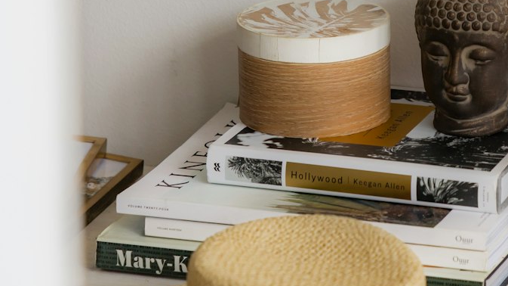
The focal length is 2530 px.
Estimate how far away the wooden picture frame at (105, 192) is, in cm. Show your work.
Edges: (83, 215), (143, 160)
Real size ≈ 7.3 cm
Size in pixels = √((143 − 83)² + (215 − 160)²) = 81 px
Distance from the camera = focal length × real size / size in pixels = 2530 × 7.3 / 81 = 228.0 cm
